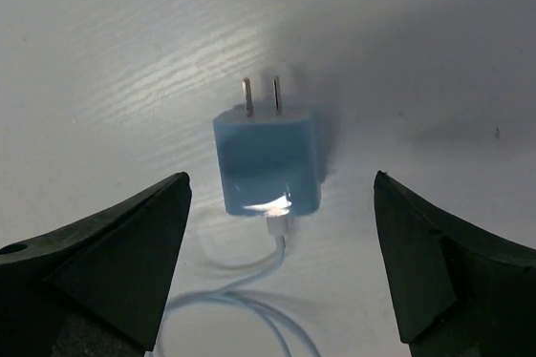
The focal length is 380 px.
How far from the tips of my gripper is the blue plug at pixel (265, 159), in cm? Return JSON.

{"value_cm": 1.1}

